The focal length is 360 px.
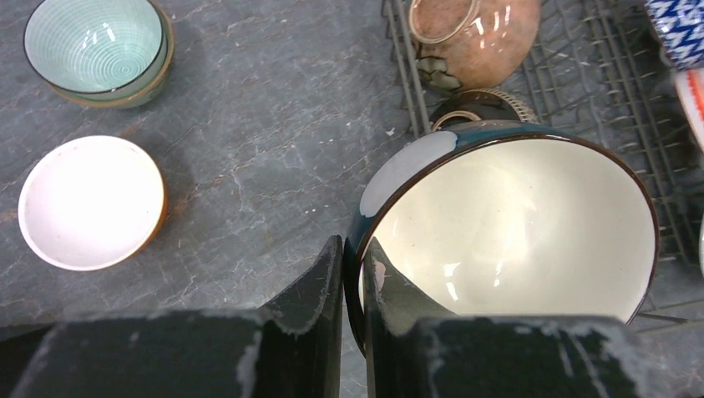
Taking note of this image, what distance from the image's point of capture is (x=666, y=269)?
1.228 ft

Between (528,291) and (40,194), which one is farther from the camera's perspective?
(40,194)

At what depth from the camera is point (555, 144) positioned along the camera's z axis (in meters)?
0.122

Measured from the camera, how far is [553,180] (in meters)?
0.143

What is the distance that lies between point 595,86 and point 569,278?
364mm

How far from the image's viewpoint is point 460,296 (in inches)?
6.84

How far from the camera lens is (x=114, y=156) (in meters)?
0.318

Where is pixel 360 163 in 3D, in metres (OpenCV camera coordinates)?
(0.009, -0.038, 0.383)

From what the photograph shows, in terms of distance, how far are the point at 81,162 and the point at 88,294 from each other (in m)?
0.128

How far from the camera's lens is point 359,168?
15.03 inches

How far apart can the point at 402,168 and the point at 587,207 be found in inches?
3.11

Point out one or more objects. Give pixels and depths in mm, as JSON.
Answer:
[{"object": "teal bowl", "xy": [509, 233], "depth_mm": 167}]

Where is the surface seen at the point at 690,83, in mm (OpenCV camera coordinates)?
(323, -111, 337)

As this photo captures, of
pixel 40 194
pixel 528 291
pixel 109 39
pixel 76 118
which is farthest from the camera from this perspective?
pixel 76 118

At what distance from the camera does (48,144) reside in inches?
14.64

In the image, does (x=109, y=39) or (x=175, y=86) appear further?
(x=175, y=86)

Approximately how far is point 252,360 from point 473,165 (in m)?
0.142

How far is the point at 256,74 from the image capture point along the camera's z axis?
1.305 feet
